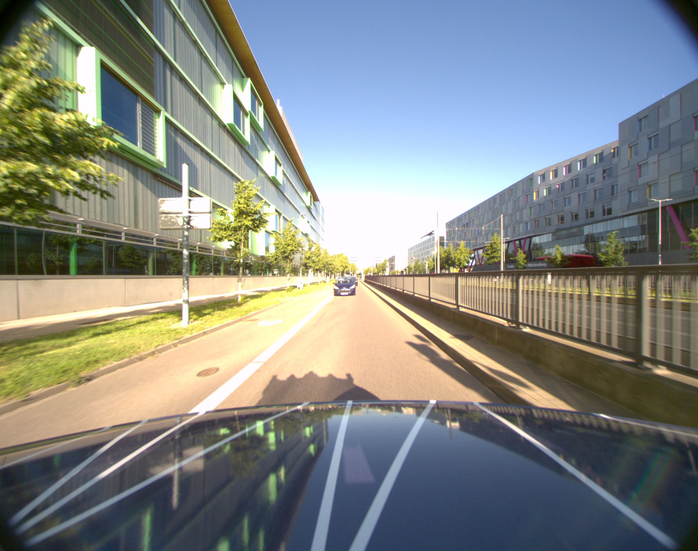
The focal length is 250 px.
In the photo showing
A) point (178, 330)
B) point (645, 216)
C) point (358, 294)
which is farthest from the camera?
point (645, 216)

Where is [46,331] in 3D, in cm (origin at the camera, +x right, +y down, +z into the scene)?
(-891, 156, 719)

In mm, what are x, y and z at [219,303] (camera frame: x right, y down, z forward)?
(-7412, 1415, 13867)

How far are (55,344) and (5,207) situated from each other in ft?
12.0

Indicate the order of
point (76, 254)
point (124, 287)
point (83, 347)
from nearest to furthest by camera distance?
point (83, 347)
point (124, 287)
point (76, 254)

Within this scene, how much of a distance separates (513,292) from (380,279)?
22.5m

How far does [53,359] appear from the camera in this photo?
499cm

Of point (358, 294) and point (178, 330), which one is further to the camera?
point (358, 294)

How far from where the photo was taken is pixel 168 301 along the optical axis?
14635 mm

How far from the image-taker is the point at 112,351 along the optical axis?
5.52 m

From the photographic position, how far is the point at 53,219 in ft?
16.1

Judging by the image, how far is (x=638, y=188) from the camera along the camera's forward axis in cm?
4008

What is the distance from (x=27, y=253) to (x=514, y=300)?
23408 mm

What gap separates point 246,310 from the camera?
11779 millimetres

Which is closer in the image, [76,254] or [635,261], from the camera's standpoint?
[76,254]

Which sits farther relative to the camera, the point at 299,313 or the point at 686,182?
the point at 686,182

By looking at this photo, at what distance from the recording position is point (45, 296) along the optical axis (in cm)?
884

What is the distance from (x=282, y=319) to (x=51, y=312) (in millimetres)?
8304

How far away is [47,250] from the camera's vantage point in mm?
14875

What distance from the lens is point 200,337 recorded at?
6847 millimetres

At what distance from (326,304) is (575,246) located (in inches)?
2640

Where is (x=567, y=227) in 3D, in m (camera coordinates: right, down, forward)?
(49.06, -11.39, 55.33)

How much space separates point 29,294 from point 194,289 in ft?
28.2
